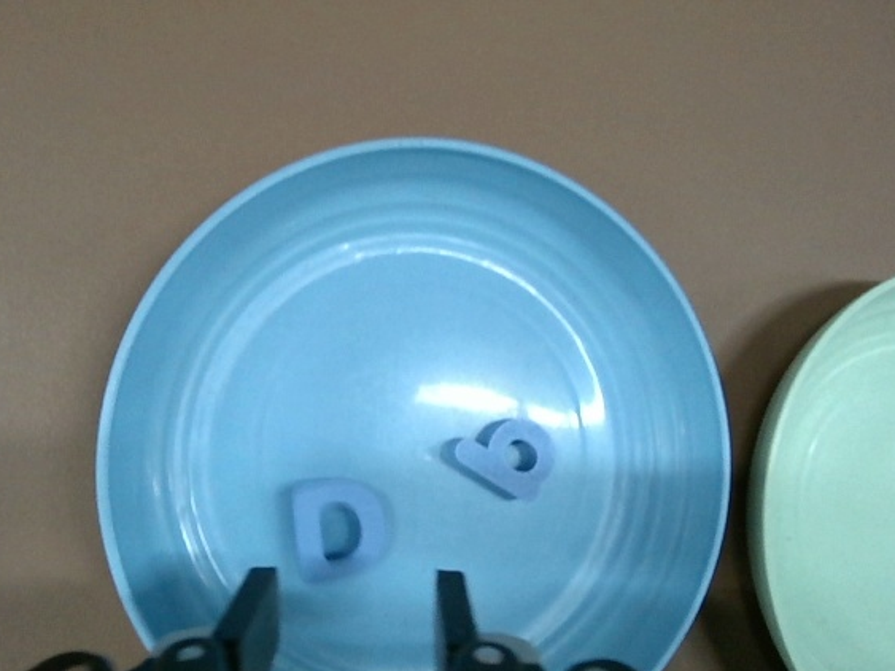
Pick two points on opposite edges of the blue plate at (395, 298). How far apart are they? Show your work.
Physical size ~ 19.5 cm
Opposite edges: (107, 547), (703, 340)
Size in pixels = sqrt((703 - 107)**2 + (547 - 340)**2) = 631 px
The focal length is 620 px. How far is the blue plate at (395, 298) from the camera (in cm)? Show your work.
Distance from the camera = focal length * physical size / size in pixels = 620 * 19.5 / 631 = 19.2 cm
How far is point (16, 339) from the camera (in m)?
0.188
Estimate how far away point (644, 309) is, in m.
0.212
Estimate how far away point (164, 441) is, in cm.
18.3
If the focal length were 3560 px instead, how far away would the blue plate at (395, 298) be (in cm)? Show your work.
Distance from the camera = focal length * physical size / size in pixels = 3560 * 19.5 / 631 = 110.0 cm
